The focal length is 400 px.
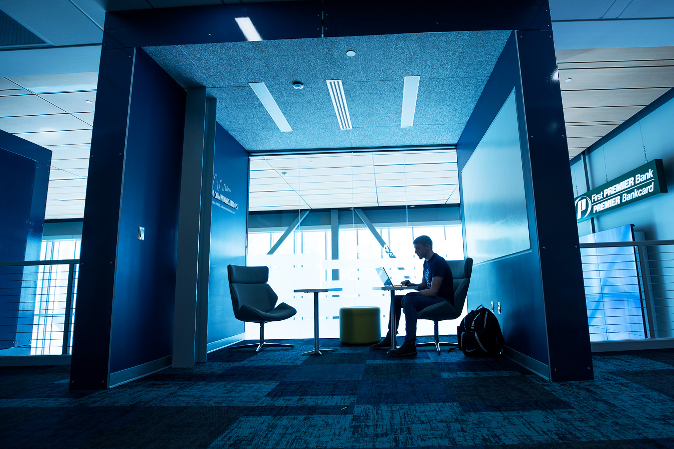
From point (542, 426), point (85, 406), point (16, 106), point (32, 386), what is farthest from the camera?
point (16, 106)

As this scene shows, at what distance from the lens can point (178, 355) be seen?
409 centimetres

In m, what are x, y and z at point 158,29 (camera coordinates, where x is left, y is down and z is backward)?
(1.67, -1.83, -3.75)

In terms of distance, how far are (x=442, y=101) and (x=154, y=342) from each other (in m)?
4.30

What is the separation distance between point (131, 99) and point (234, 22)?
46.3 inches

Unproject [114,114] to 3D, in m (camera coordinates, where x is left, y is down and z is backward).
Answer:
(1.97, -0.97, -3.54)

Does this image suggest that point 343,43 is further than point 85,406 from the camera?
Yes

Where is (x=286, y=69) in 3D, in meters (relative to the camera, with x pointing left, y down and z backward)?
(0.54, -1.66, -4.30)

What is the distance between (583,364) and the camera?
2998 millimetres

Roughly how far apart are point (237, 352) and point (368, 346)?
164cm

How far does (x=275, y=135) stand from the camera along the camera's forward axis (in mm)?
6027

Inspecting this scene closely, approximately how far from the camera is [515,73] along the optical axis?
358cm

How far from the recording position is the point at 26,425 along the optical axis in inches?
89.4

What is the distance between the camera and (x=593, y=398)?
249cm

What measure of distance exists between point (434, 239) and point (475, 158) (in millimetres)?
1486

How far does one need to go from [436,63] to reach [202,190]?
2.93 m

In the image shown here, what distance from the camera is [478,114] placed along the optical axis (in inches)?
202

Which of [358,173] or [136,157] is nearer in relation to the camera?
[136,157]

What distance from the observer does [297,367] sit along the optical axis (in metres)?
3.83

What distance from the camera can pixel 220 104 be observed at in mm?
5082

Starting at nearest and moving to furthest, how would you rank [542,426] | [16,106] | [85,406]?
1. [542,426]
2. [85,406]
3. [16,106]

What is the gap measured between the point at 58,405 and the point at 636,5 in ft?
18.8

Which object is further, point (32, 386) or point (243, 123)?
point (243, 123)
